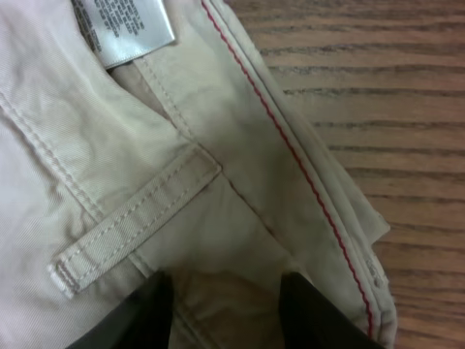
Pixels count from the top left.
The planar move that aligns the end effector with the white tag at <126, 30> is 3.6 centimeters to the left and 7.1 centimeters up.
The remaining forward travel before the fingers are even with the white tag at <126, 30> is 5.2 centimeters.
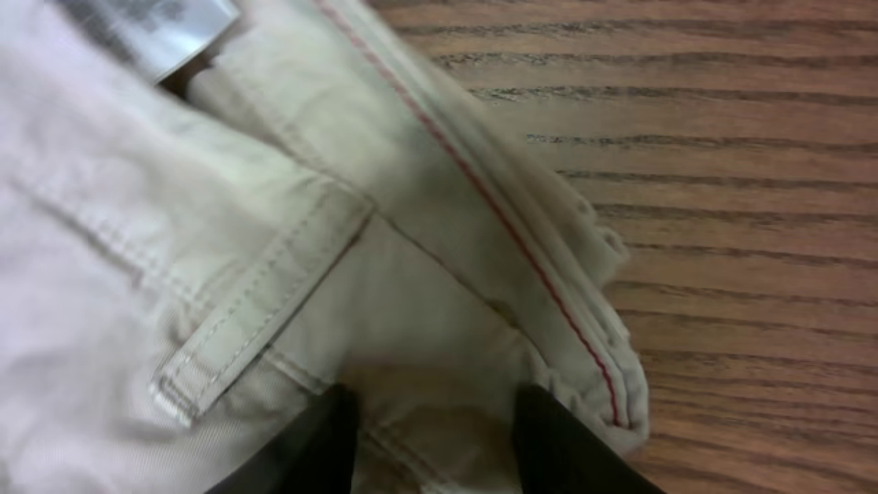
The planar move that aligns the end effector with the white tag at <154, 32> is 7.1 centimeters to the left and 7.4 centimeters up.
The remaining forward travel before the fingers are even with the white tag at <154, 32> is 5.2 centimeters.
